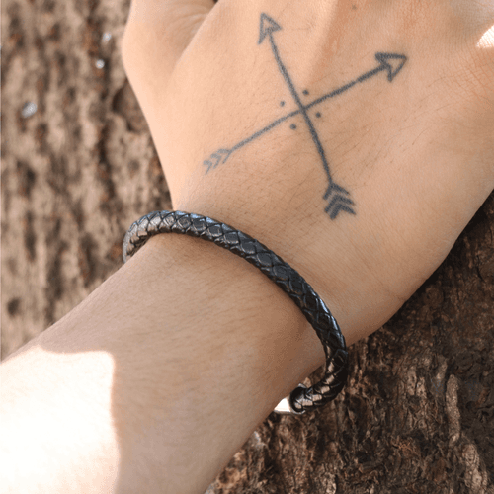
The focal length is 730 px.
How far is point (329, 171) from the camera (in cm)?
19.5
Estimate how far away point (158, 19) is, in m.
0.229
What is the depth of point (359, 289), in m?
0.192
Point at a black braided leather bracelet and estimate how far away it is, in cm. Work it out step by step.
Position in the image: (279, 278)
Edges: (164, 210), (346, 376)
Apparent size = √((346 - 164)² + (376 - 210)²) = 246 px
Real size ≈ 6.2 cm
Distance from the camera = focal length × real size / apparent size = 730 × 6.2 / 246 = 18.4 cm
